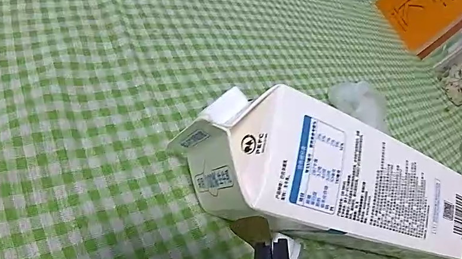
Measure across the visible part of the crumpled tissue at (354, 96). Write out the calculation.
Actual size ≈ 6.4 cm
Endpoints: (333, 85), (387, 113)
Size in pixels = sqrt((387 - 333)^2 + (113 - 85)^2) = 61 px
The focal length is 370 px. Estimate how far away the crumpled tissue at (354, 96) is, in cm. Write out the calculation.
Depth = focal length * actual size / size in pixels = 370 * 6.4 / 61 = 38.8 cm
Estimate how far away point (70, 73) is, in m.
0.23
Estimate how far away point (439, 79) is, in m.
0.66
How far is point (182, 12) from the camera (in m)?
0.33
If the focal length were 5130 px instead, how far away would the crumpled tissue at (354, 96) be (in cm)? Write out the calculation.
Depth = focal length * actual size / size in pixels = 5130 * 6.4 / 61 = 538.2 cm
